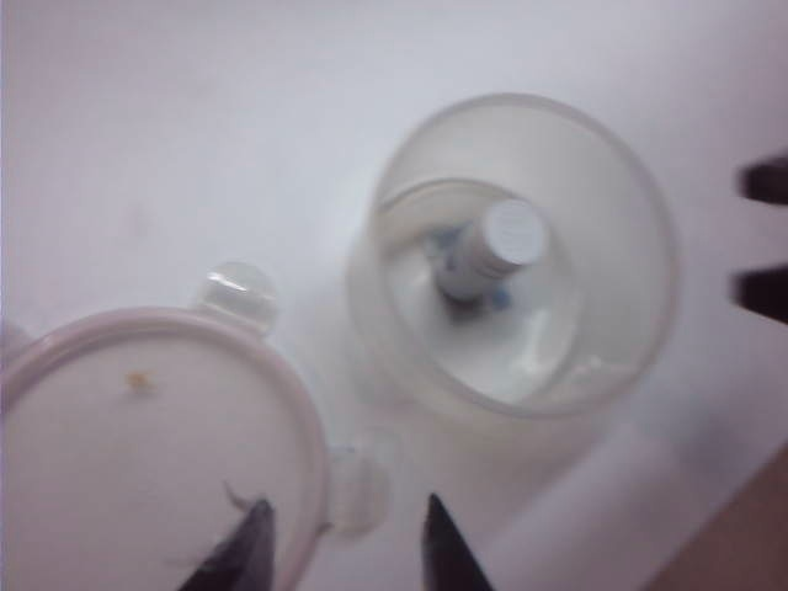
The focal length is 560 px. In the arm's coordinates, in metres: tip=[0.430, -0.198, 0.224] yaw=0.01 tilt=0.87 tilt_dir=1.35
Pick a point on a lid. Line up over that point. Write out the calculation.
Lid: pixel (149, 450)
Going straight down, the gripper lands at: (277, 500)
Offset right in the image: about -0.058 m
Offset up in the image: about 0.021 m
Image right, in the arm's axes = (cos(yaw), sin(yaw)) = (cos(0.01), sin(0.01)) = (1.000, 0.010)
Image up, in the arm's axes = (-sin(yaw), cos(yaw)) = (-0.010, 1.000)
Move = offset right * image right + offset up * image up = -0.058 * (1.000, 0.010) + 0.021 * (-0.010, 1.000) = (-0.058, 0.020) m
Goal = tip + move = (0.430, -0.198) + (-0.058, 0.020) = (0.372, -0.178) m
Length of the move = sqrt((-0.058)^2 + 0.020^2) = 0.061 m
Lined up before moving (within 0.02 m)? 0.061 >= 0.02, so no
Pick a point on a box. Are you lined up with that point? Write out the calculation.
Box: pixel (516, 259)
Going straight down, the gripper lands at: (277, 500)
Offset right in the image: about 0.092 m
Offset up in the image: about 0.106 m
Image right, in the arm's axes = (cos(yaw), sin(yaw)) = (cos(0.01), sin(0.01)) = (1.000, 0.010)
Image up, in the arm's axes = (-sin(yaw), cos(yaw)) = (-0.010, 1.000)
Move = offset right * image right + offset up * image up = 0.092 * (1.000, 0.010) + 0.106 * (-0.010, 1.000) = (0.091, 0.107) m
Goal = tip + move = (0.430, -0.198) + (0.091, 0.107) = (0.521, -0.091) m
Length of the move = sqrt(0.091^2 + 0.107^2) = 0.140 m
Lined up (within 0.02 m)? 0.140 >= 0.02, so no
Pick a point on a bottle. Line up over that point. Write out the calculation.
Bottle: pixel (491, 250)
Going straight down, the gripper lands at: (277, 500)
Offset right in the image: about 0.081 m
Offset up in the image: about 0.110 m
Image right, in the arm's axes = (cos(yaw), sin(yaw)) = (cos(0.01), sin(0.01)) = (1.000, 0.010)
Image up, in the arm's axes = (-sin(yaw), cos(yaw)) = (-0.010, 1.000)
Move = offset right * image right + offset up * image up = 0.081 * (1.000, 0.010) + 0.110 * (-0.010, 1.000) = (0.080, 0.111) m
Goal = tip + move = (0.430, -0.198) + (0.080, 0.111) = (0.510, -0.087) m
Length of the move = sqrt(0.080^2 + 0.111^2) = 0.137 m
Lined up before moving (within 0.02 m)? 0.137 >= 0.02, so no
